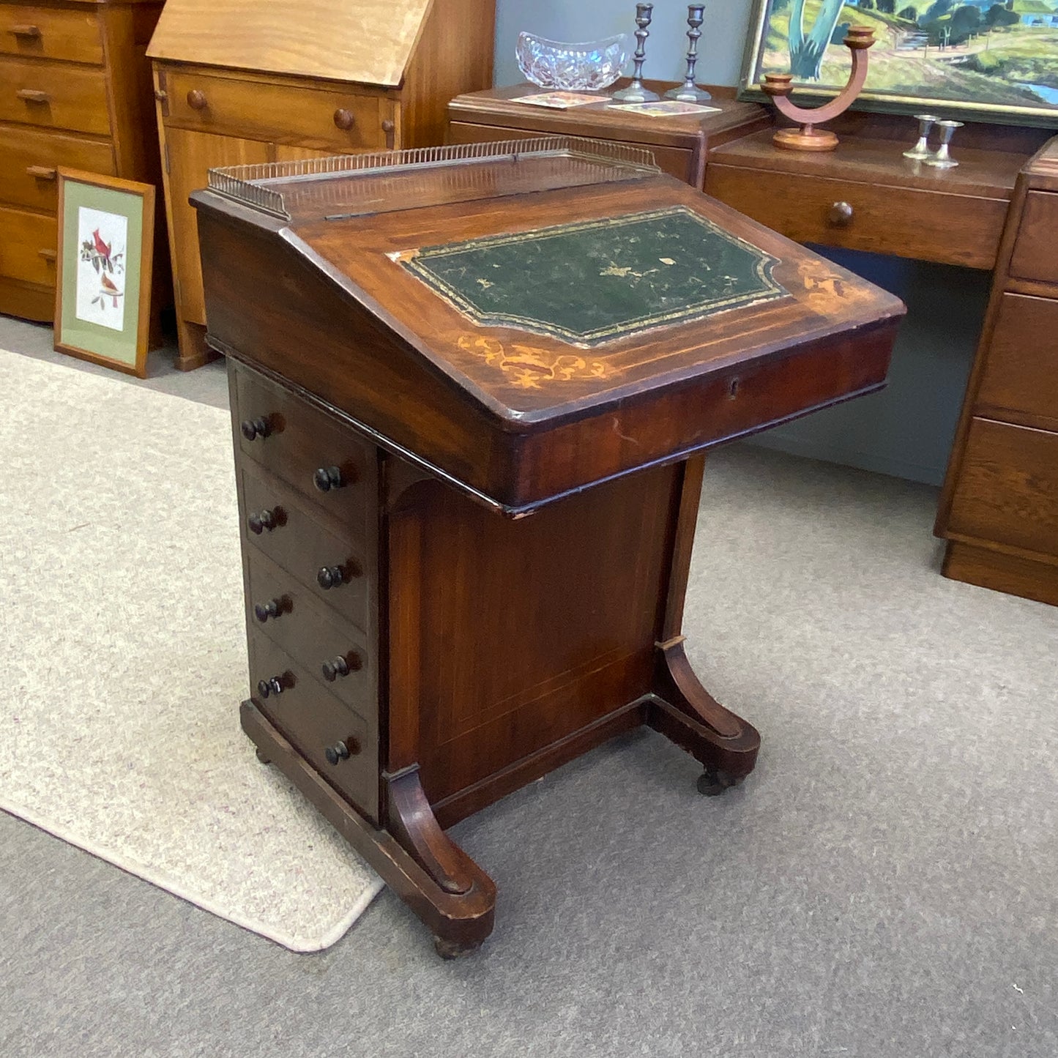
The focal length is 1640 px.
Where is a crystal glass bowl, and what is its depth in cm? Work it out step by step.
Pixel: (572, 62)
Edge pixels: (518, 61), (627, 61)
Size in pixels = 627 − 518 = 109 px
Physical size ≈ 20.8 cm
Distance from the camera = focal length × physical size / size in pixels = 1640 × 20.8 / 109 = 313.0 cm
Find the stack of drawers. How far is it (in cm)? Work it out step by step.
Pixel: (309, 579)
Edge pixels: (277, 385), (363, 813)
Size in pixels = √((363 − 277)² + (813 − 385)²) = 437 px
Physical size ≈ 53.8 cm
Distance from the camera = focal length × physical size / size in pixels = 1640 × 53.8 / 437 = 201.9 cm
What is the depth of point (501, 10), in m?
3.40
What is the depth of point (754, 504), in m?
3.18
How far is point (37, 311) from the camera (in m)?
3.98
